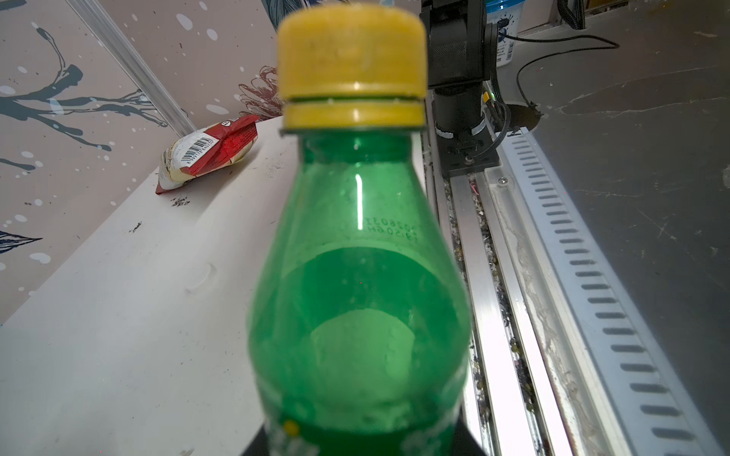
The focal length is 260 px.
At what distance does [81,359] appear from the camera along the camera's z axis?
0.326 meters

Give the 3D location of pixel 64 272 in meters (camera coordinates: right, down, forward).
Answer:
(-0.567, 0.089, 0.485)

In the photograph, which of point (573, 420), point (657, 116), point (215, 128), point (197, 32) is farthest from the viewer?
point (197, 32)

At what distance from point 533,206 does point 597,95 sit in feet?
0.728

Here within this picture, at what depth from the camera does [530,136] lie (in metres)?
0.343

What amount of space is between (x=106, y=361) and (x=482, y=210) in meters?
0.482

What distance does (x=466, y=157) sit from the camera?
0.336m

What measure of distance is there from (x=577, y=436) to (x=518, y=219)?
171mm

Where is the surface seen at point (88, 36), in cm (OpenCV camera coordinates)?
(-66.5, -42.1, 61.8)

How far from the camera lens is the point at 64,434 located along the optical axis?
26.3 cm

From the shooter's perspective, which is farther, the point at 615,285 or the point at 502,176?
the point at 502,176

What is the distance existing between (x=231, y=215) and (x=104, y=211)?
428 millimetres

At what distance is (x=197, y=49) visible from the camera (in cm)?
64.5

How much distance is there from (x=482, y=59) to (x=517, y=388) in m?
0.306

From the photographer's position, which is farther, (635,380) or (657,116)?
(657,116)

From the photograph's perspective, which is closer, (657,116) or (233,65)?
(657,116)

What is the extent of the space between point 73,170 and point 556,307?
894 millimetres

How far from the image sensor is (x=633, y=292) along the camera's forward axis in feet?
0.645

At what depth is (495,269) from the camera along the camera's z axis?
250mm

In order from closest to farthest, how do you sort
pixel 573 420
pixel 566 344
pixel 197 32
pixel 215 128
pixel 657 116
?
pixel 573 420 → pixel 566 344 → pixel 657 116 → pixel 215 128 → pixel 197 32

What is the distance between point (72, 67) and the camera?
0.585 m

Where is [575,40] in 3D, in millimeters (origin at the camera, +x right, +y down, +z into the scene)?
(387, -311, 467)

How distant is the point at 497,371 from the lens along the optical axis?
0.193 meters
